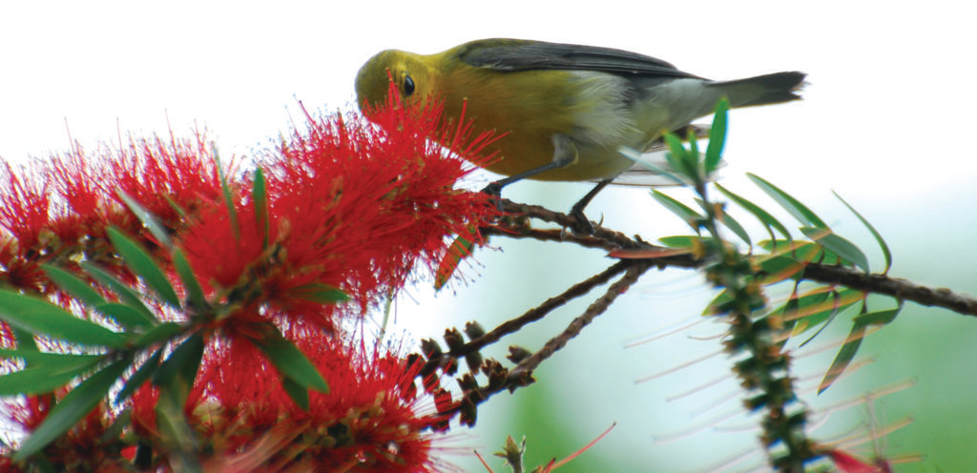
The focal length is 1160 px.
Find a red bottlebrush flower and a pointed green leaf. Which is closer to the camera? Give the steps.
Red bottlebrush flower: at (344, 212), depth ≈ 32.2 cm
Pointed green leaf: at (72, 409), depth ≈ 28.4 cm
Compare the depths: 28.4 < 32.2
Answer: pointed green leaf
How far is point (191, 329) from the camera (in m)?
0.295
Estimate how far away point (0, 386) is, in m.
0.278
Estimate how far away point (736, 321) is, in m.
0.249
